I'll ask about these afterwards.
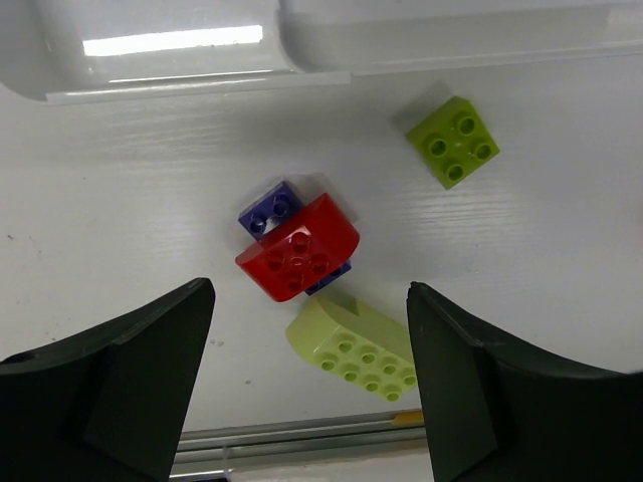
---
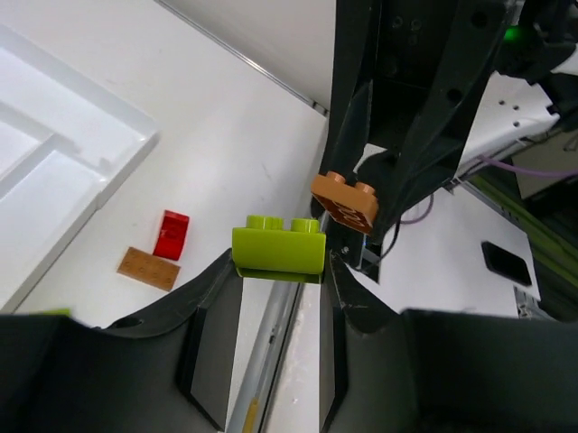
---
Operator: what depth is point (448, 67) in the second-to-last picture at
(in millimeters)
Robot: 187
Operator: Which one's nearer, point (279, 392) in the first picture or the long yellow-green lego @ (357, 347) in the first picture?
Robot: long yellow-green lego @ (357, 347) in the first picture
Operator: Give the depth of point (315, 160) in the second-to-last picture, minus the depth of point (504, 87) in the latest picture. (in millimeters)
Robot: -258
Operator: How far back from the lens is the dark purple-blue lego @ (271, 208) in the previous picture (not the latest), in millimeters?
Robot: 205
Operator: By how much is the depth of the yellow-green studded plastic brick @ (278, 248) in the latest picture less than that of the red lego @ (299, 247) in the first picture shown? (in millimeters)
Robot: 80
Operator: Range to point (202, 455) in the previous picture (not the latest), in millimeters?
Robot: 307
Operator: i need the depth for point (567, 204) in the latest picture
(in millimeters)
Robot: 3269
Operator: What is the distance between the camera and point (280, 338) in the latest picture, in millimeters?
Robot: 457
